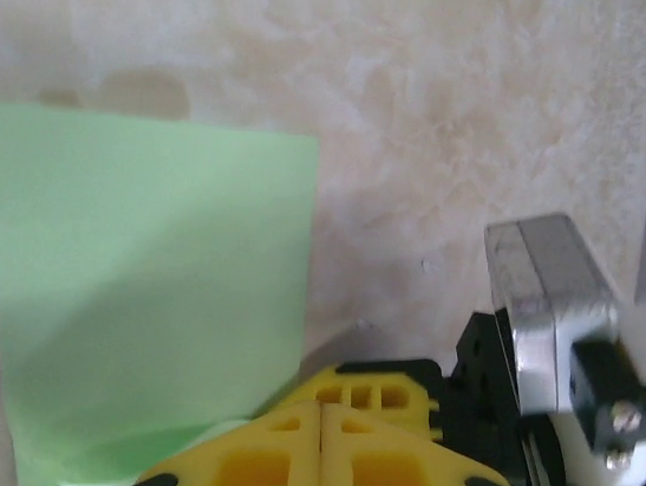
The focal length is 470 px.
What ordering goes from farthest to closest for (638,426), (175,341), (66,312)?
(175,341)
(66,312)
(638,426)

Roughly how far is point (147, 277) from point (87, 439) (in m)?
0.049

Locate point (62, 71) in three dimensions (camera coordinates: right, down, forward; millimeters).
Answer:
(-65, -43, 115)

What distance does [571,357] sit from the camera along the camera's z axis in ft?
0.354

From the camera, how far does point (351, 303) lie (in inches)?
7.95

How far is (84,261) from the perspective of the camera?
12.5 centimetres

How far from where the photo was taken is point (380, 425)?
0.080 m

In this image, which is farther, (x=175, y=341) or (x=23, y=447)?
(x=175, y=341)

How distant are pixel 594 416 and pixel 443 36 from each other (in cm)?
18.1

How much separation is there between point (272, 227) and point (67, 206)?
67 millimetres

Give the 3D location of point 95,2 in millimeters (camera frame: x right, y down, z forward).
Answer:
(-58, -61, 118)

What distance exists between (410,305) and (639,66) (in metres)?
0.382

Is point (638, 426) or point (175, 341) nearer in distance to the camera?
point (638, 426)

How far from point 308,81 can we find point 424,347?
15.1 cm

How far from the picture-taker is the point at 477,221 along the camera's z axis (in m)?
0.268

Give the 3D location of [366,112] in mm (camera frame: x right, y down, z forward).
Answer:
(18, -53, 192)

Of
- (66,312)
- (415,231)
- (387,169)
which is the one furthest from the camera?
(415,231)

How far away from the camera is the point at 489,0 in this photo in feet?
0.806

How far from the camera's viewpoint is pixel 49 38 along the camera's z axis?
112 mm

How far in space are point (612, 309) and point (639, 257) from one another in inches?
21.31

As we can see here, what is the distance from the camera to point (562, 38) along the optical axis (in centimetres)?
31.4

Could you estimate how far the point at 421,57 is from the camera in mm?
213

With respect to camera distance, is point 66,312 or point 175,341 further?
point 175,341
